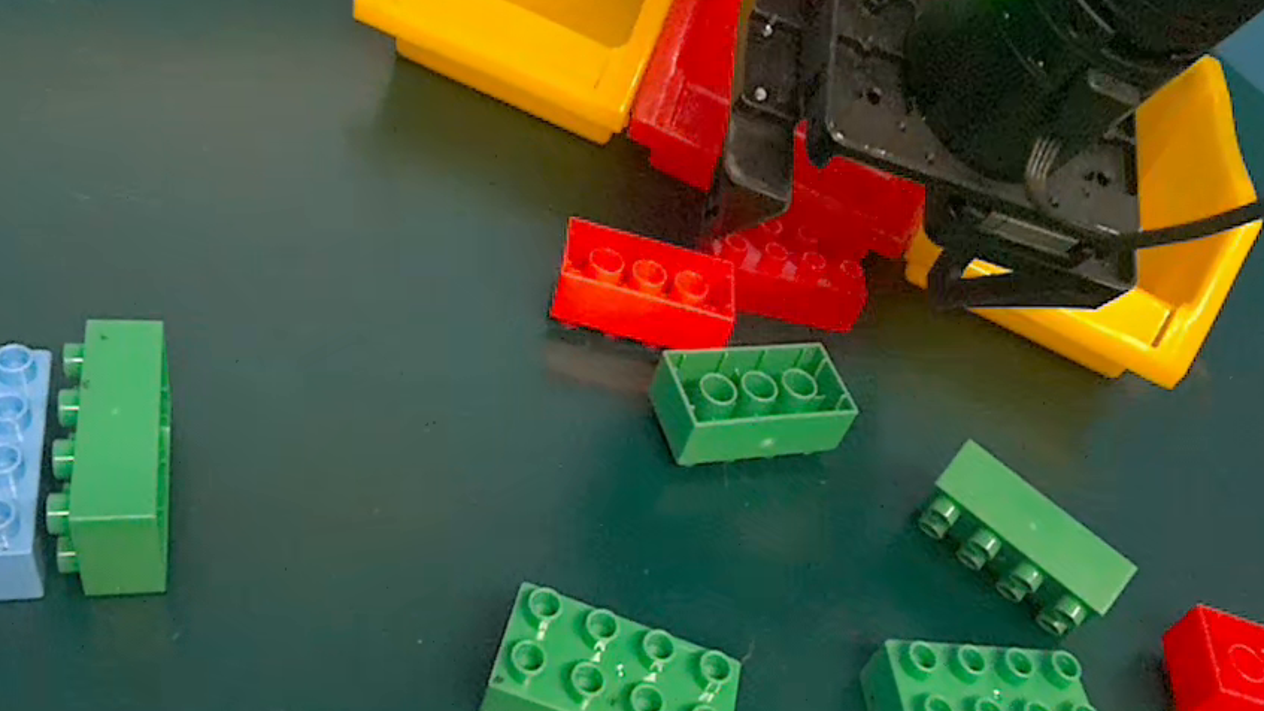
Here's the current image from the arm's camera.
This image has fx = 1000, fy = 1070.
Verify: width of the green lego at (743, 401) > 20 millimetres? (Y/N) Y
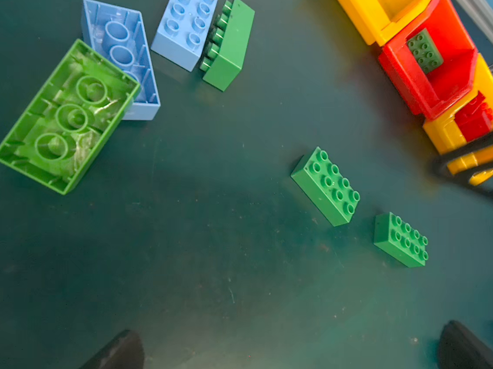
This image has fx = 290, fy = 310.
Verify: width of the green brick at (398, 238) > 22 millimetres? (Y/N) Y
